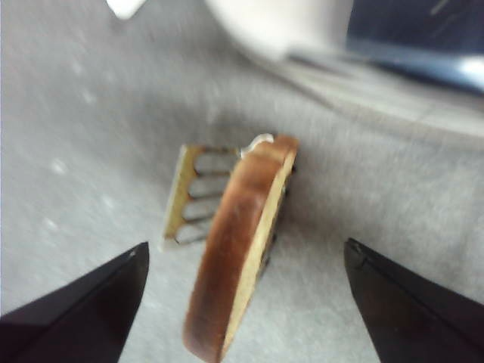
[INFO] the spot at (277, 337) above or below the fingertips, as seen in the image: below
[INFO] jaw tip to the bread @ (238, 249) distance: 5 millimetres
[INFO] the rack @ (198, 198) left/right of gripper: left
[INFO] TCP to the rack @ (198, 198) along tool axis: 152 millimetres
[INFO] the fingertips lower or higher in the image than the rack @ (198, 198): lower
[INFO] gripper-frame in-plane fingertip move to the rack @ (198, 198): left: 42 millimetres, then down: 43 millimetres
